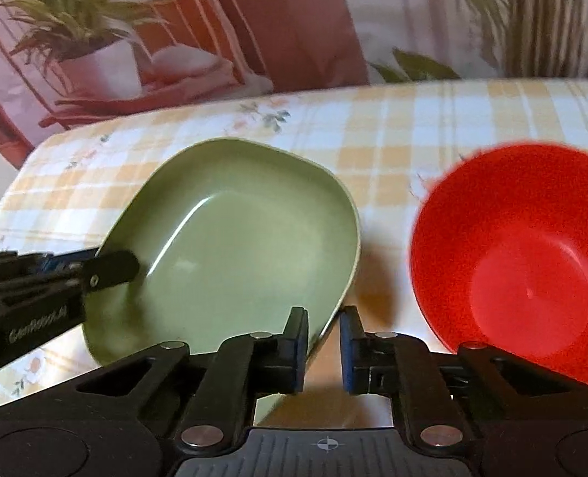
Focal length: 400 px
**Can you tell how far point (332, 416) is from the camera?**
17.8 centimetres

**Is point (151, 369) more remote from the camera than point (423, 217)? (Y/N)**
N

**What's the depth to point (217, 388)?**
7.2 centimetres

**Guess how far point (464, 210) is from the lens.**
17.6 centimetres

